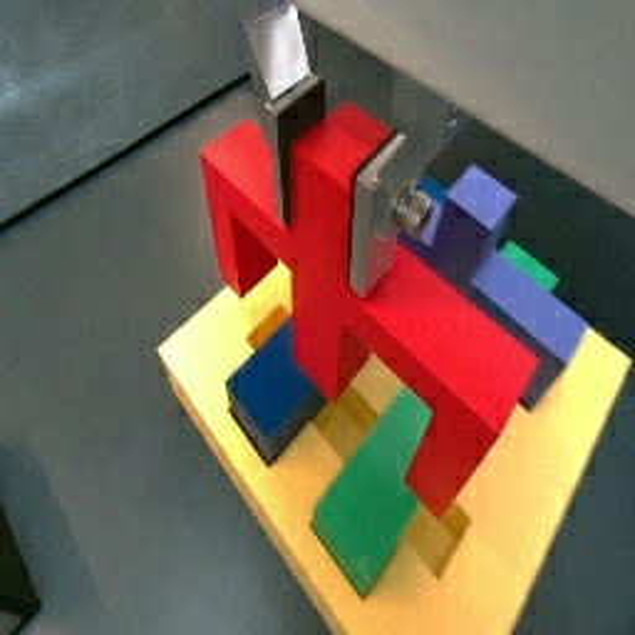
<question>Point x=117, y=88 or point x=120, y=398: which one is nearer the camera?
A: point x=117, y=88 B: point x=120, y=398</question>
<answer>B</answer>
<question>Work out how far point x=554, y=241 is from the camera's viewpoint.
A: 18.2 centimeters B: 34.3 centimeters</question>
<answer>B</answer>
<question>Need the closer of point x=187, y=599 and point x=365, y=348 to the camera.
A: point x=187, y=599 B: point x=365, y=348</question>
<answer>B</answer>
<question>Please tell me the depth of point x=601, y=559 as seen from the camera.
A: 6.3 centimeters B: 12.8 centimeters C: 25.8 centimeters D: 3.1 centimeters</question>
<answer>C</answer>
